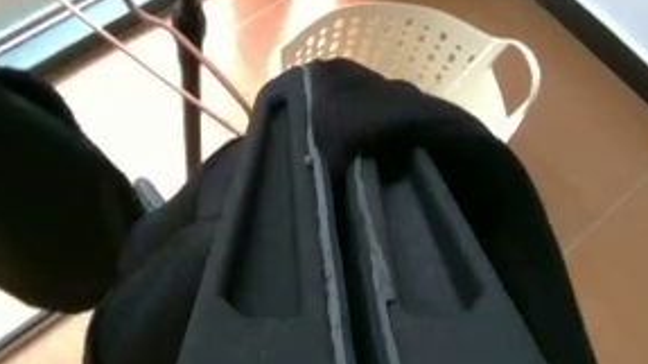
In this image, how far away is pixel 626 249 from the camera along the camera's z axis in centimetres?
158.7

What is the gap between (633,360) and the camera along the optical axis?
1.482m

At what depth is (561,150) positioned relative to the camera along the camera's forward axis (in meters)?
1.672

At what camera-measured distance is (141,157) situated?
1582 mm

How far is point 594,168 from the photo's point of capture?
1665 mm

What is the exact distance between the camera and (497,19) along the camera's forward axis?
71.45 inches

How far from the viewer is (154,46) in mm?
1648

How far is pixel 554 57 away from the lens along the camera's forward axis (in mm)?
1788

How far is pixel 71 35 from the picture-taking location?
4.991 ft
